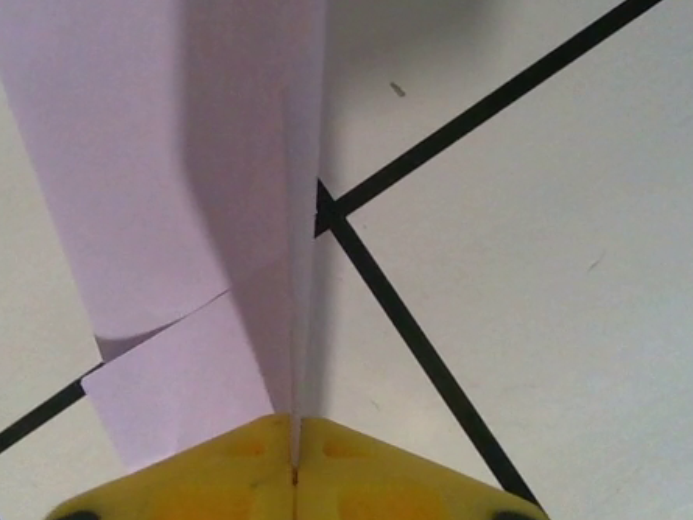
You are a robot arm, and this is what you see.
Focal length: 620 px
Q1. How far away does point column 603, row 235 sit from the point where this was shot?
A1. 0.116 m

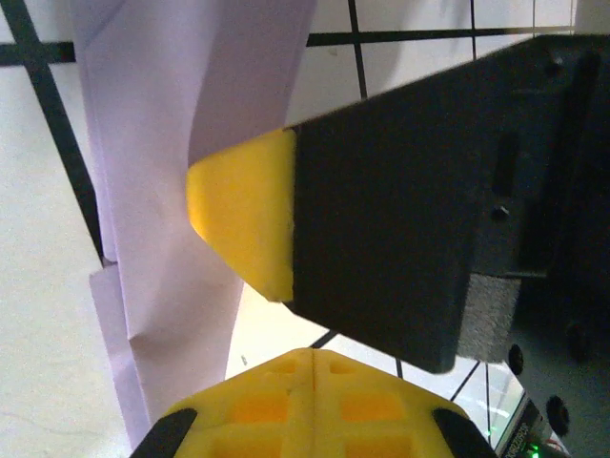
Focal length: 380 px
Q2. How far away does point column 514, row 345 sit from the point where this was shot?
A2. 0.082 m

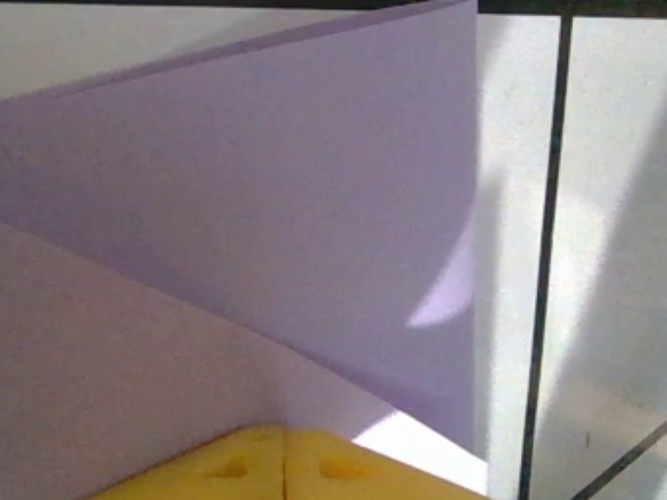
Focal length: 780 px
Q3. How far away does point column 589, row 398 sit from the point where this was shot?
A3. 0.166 m

